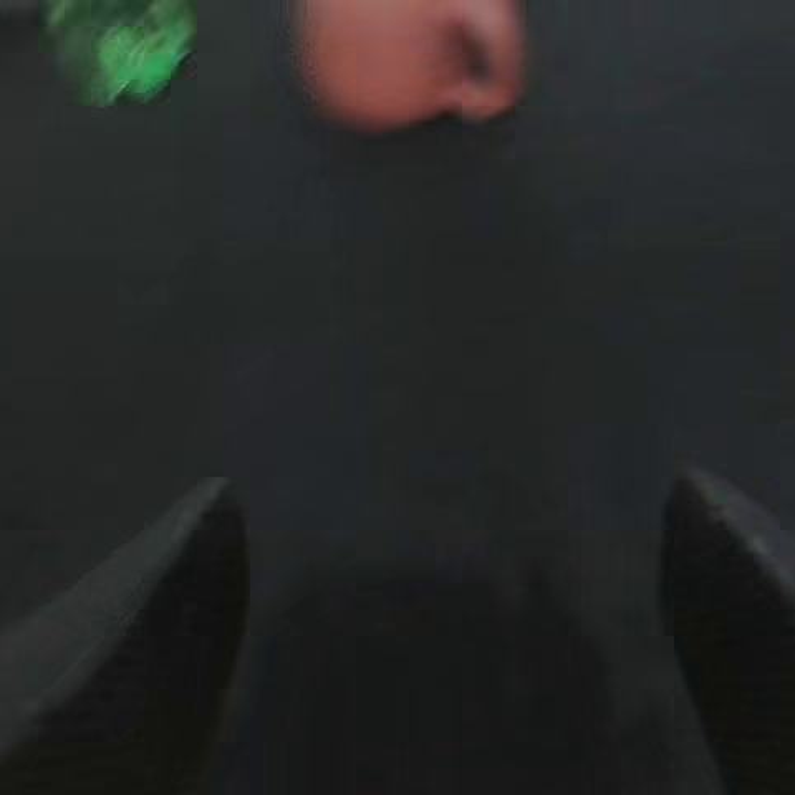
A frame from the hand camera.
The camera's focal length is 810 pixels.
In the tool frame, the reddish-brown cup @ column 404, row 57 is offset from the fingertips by 1.5 centimeters left, 5.3 centimeters up and 22.2 centimeters forward.
